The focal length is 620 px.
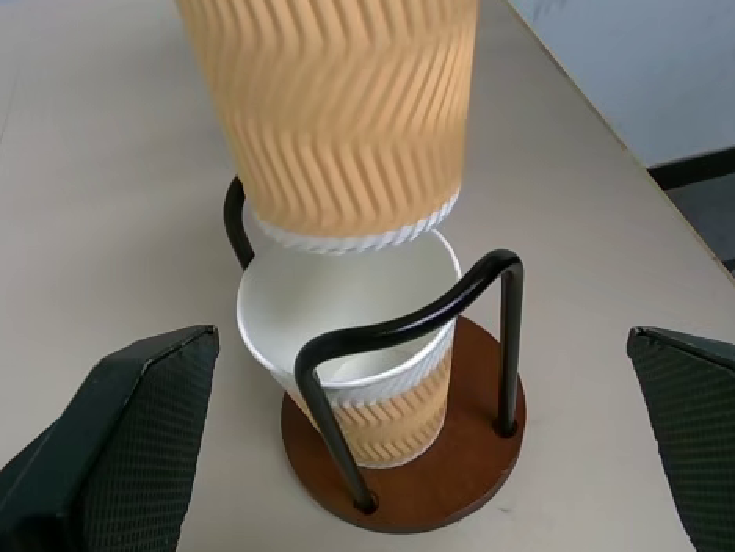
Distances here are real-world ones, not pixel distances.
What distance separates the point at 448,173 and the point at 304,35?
0.159ft

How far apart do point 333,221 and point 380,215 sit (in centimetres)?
1.0

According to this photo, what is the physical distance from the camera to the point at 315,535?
9.64 inches

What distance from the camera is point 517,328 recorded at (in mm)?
195

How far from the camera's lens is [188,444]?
8.9 centimetres

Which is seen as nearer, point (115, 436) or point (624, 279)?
point (115, 436)

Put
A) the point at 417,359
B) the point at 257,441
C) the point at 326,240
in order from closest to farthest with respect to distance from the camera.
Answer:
the point at 326,240 < the point at 417,359 < the point at 257,441

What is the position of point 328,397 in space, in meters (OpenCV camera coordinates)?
(-0.012, 0.037, 0.185)

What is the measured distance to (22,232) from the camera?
1.267 feet

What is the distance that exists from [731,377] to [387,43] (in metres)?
0.08

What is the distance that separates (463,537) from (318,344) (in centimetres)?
12.8

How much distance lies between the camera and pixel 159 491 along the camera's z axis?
0.08 metres

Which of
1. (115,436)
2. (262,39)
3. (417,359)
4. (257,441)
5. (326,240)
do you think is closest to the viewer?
(115,436)

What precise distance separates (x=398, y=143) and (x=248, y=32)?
0.117 ft

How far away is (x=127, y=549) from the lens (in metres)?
0.07

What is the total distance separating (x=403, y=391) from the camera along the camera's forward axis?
192 millimetres

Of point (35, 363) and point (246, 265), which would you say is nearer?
point (246, 265)

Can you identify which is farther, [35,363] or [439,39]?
[35,363]

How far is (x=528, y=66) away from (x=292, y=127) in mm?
340

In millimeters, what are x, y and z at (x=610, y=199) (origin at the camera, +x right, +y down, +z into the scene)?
(131, -41, 336)

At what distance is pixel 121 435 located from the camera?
0.07 metres

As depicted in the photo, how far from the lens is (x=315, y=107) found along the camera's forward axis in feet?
0.38

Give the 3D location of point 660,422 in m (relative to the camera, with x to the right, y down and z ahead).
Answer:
(0.045, 0.023, 0.095)
